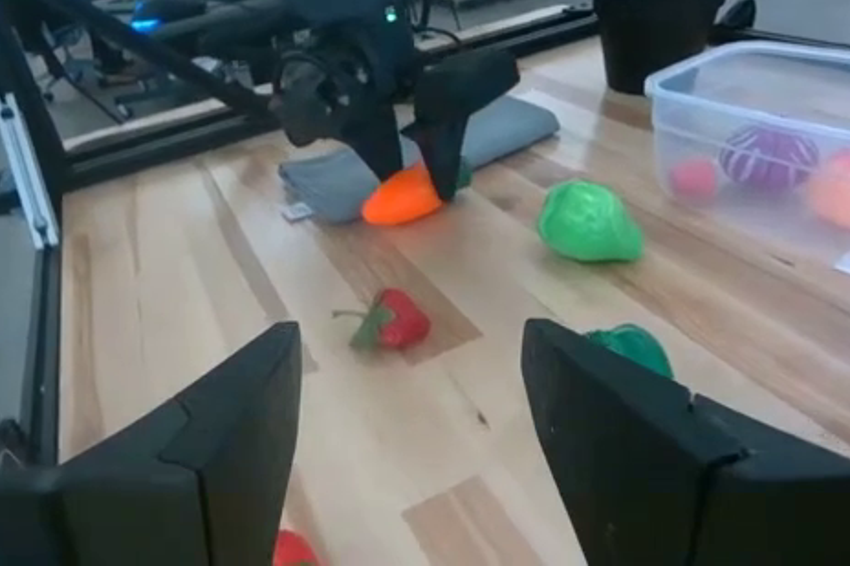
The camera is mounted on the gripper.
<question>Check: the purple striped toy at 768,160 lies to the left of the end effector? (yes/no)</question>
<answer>no</answer>
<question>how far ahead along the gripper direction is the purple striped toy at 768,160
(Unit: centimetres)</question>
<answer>approx. 23.7 centimetres</answer>
